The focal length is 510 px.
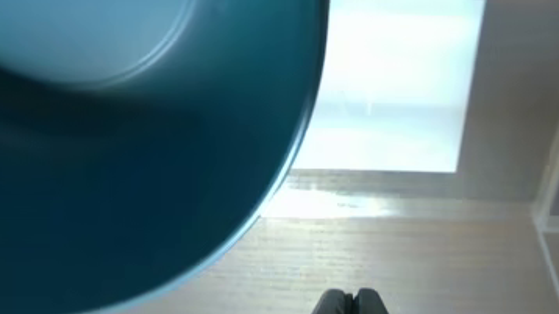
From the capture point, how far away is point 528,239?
0.217 m

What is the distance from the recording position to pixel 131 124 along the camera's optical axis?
6.27 inches

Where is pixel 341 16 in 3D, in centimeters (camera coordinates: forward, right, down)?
(17.3, 2.2, -4.9)

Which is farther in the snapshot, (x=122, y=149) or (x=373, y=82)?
(x=373, y=82)

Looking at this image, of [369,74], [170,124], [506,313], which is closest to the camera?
[170,124]

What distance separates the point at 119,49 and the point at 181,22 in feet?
0.075

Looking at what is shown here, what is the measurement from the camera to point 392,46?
0.577 feet

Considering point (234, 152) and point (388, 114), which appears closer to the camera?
point (234, 152)

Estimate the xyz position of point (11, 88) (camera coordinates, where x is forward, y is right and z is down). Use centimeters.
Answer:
(17.0, -8.3, -2.2)

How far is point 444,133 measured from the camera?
0.630 ft

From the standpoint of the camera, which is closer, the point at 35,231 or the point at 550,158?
the point at 35,231

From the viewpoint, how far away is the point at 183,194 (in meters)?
0.136

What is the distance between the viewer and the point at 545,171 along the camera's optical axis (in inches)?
7.76

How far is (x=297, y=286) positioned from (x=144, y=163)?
121mm

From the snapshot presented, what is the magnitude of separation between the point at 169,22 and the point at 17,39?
0.048m

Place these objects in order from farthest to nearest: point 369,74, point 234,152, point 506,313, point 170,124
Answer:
point 506,313 > point 369,74 > point 170,124 > point 234,152

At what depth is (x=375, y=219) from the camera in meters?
0.218

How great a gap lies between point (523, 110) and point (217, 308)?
0.170 m

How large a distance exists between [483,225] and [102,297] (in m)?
0.158

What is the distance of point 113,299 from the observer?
0.126 metres

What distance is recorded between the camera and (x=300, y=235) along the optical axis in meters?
0.226

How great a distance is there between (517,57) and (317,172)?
0.292 ft

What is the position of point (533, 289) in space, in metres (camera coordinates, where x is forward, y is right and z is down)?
(0.234, 0.123, 0.065)
